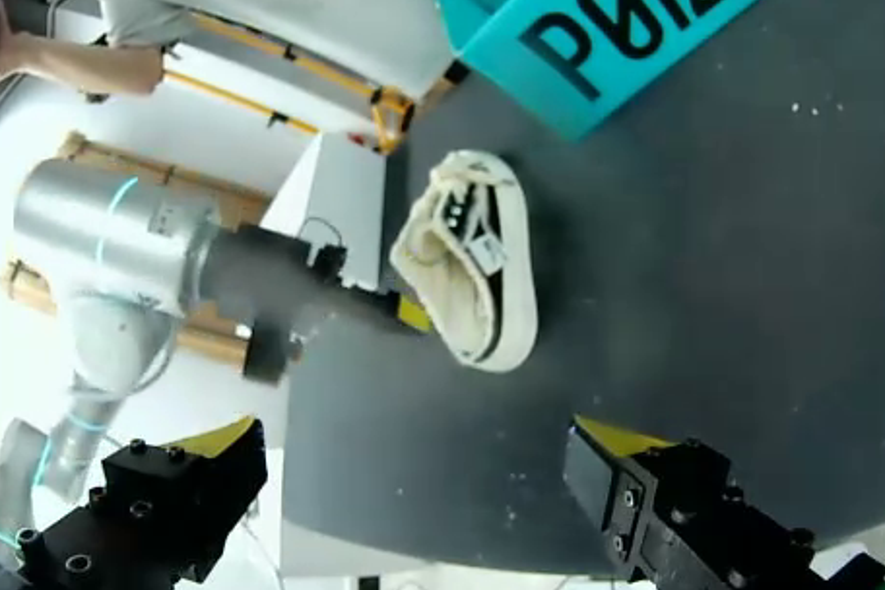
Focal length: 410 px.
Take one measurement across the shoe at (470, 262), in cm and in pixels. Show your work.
Actual span ≈ 12.7 cm
Endpoints: (397, 269), (529, 257)
Span in pixels = √((529 − 397)² + (269 − 257)²) = 133 px
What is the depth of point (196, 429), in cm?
138.2
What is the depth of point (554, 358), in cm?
33.2
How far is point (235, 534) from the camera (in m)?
1.286
